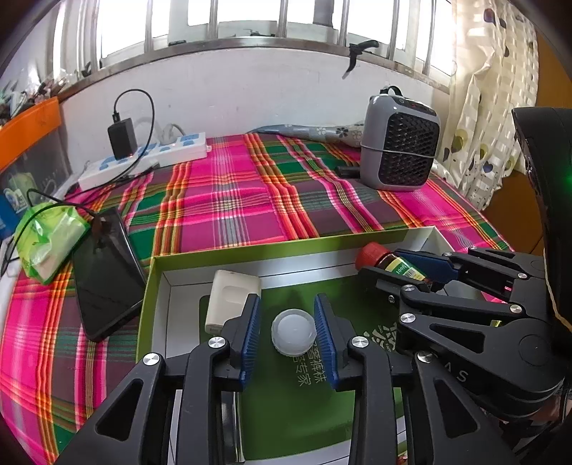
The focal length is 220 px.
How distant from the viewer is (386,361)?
0.205 ft

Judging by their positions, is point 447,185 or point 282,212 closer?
point 282,212

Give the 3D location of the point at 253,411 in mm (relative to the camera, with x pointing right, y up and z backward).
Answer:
(-18, -97, -99)

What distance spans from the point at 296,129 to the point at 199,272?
1.160 ft

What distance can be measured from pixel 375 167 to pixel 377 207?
5.1 cm

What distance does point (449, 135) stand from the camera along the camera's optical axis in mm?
411

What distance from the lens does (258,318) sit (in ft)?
0.35

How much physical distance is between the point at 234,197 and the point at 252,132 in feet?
0.86

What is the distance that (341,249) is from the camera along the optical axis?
6.53 inches

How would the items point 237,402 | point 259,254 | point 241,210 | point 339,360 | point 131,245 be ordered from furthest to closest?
point 241,210
point 131,245
point 259,254
point 237,402
point 339,360

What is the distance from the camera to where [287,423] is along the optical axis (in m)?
0.10

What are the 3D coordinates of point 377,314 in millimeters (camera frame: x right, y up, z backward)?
(69, -53, -149)

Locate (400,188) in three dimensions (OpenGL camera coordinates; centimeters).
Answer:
(16.1, 7.6, -27.1)

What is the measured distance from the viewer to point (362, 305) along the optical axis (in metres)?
0.15

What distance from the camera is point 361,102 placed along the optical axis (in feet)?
1.41

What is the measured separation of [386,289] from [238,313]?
89mm

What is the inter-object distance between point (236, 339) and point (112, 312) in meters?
0.12

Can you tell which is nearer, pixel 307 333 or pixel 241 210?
pixel 307 333

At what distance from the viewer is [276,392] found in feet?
0.36

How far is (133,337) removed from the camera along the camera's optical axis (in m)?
0.12

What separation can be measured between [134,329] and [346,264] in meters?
0.18

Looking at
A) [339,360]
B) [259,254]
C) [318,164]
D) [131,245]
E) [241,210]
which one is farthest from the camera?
[318,164]

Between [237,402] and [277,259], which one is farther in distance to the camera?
[277,259]
